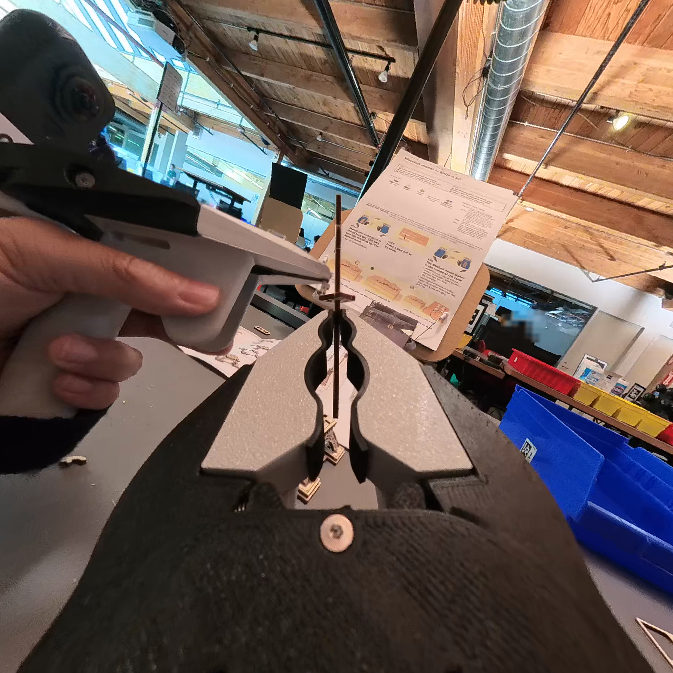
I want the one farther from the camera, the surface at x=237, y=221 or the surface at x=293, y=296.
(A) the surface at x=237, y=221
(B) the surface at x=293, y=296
(B) the surface at x=293, y=296
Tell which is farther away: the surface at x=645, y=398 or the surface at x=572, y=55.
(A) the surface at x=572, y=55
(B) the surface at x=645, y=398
(A) the surface at x=572, y=55
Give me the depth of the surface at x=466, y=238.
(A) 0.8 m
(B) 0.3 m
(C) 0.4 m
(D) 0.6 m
(D) 0.6 m
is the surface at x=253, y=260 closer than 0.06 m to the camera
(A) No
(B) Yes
(A) No
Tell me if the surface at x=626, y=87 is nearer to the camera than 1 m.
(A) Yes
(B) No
(B) No
